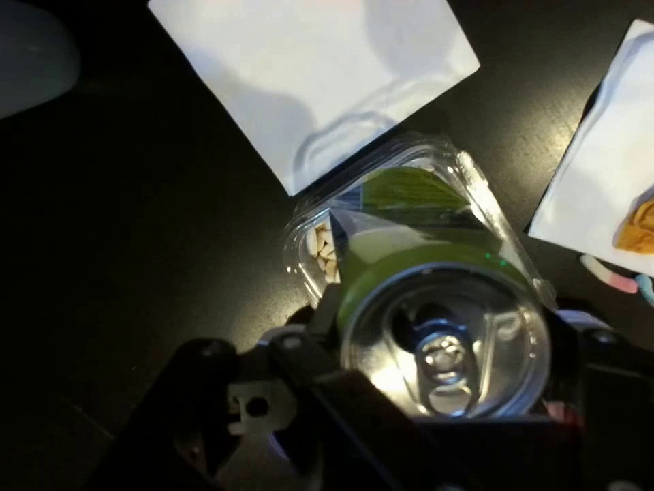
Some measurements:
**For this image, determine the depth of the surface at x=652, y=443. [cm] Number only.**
8

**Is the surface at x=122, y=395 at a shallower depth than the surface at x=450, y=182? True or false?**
False

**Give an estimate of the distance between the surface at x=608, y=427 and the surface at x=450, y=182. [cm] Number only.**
29

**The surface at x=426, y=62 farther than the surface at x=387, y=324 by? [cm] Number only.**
21

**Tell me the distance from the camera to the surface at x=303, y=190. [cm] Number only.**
39

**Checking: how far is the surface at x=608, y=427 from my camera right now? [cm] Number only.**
8

